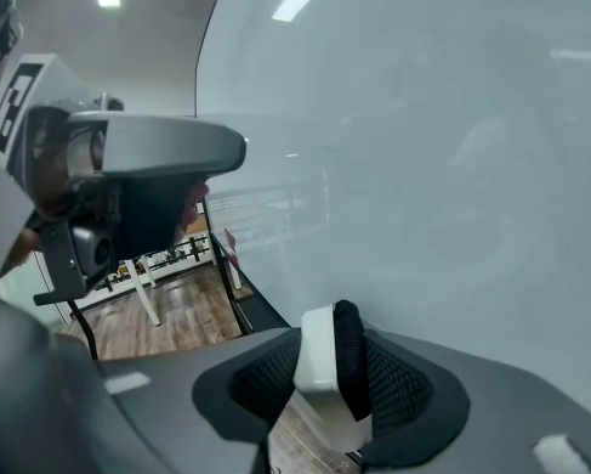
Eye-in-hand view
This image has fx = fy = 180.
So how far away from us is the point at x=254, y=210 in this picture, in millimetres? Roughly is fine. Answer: 295
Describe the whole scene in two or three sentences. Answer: A gripper with dark textured pads holds a small white and black block in front of a large, glossy, pale board. Another grey device with a black and white pattern on it is at the left. Behind it is a room with a wood-look floor and ceiling lights.
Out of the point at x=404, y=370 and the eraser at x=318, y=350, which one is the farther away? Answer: eraser at x=318, y=350
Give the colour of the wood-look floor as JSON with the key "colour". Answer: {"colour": "brown"}
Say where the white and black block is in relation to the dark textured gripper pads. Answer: Between the pads
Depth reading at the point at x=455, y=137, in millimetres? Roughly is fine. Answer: 55
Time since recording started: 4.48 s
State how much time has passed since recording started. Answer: 4.48 s
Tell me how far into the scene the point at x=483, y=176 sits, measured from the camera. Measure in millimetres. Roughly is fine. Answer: 49
